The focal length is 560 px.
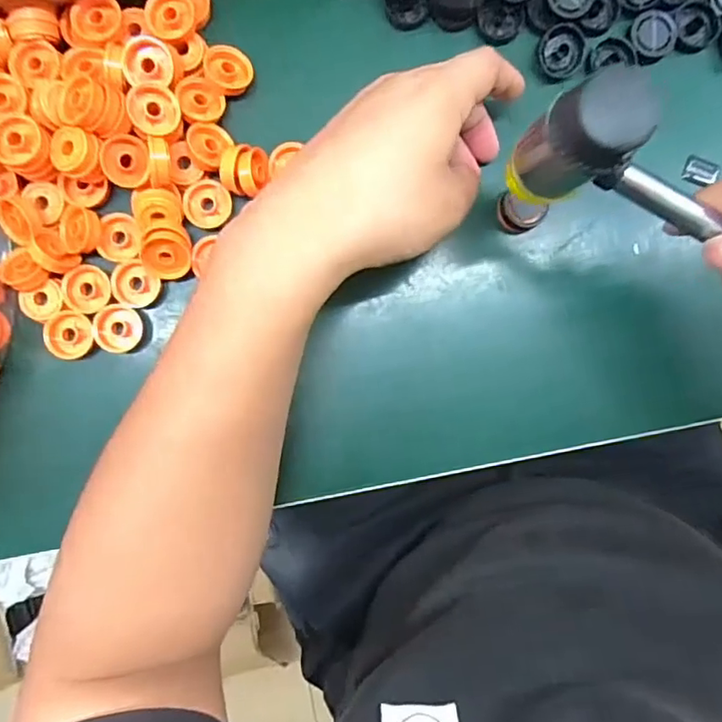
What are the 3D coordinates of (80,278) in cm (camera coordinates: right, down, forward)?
(-15.1, -4.5, 30.2)

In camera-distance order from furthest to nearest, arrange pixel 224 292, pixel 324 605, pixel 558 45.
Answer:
1. pixel 324 605
2. pixel 558 45
3. pixel 224 292

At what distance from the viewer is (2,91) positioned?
284mm

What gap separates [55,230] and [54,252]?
0.016 meters

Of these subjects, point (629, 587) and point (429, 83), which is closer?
point (429, 83)

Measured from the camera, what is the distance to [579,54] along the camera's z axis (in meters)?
0.310

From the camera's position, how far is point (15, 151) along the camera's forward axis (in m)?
0.276

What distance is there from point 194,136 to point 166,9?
6.6 centimetres

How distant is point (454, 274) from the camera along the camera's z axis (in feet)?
1.036

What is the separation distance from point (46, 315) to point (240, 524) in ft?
0.515

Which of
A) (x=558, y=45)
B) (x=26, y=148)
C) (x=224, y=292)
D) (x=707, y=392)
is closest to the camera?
(x=224, y=292)

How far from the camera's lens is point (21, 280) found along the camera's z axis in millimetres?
295

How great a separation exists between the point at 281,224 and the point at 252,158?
0.087 m

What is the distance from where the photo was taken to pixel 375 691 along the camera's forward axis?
0.897 feet

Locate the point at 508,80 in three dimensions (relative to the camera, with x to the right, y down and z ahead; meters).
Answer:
(0.072, -0.137, 0.273)

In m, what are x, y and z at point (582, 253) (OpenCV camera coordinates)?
(0.125, -0.061, 0.317)

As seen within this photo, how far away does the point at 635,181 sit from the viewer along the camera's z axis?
225mm

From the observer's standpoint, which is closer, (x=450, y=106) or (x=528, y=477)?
(x=450, y=106)

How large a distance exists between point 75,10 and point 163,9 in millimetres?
44

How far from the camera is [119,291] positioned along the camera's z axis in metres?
0.302

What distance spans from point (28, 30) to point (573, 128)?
28.0 centimetres

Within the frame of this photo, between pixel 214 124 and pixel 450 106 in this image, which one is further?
pixel 214 124

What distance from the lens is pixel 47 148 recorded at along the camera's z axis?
28.1 centimetres
